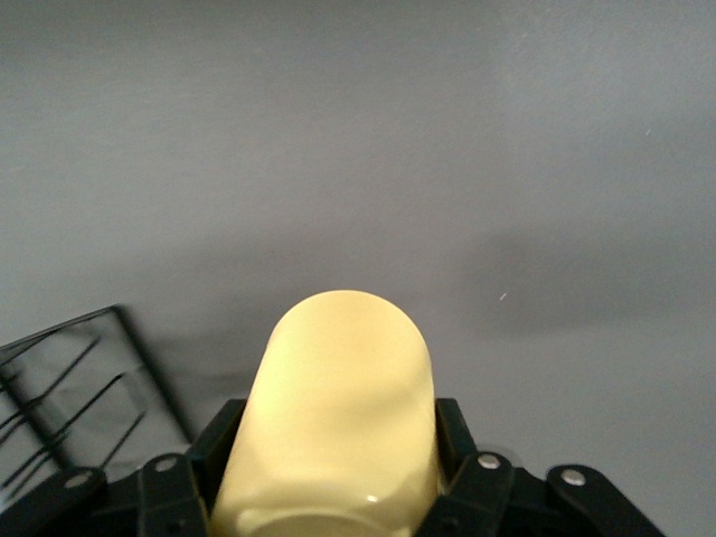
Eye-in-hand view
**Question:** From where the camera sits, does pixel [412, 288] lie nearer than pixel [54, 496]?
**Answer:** no

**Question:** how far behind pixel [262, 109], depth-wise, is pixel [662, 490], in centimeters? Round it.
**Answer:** 9 cm

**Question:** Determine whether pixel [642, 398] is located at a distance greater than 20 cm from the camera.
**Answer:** yes

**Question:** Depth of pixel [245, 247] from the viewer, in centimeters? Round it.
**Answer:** 33 cm

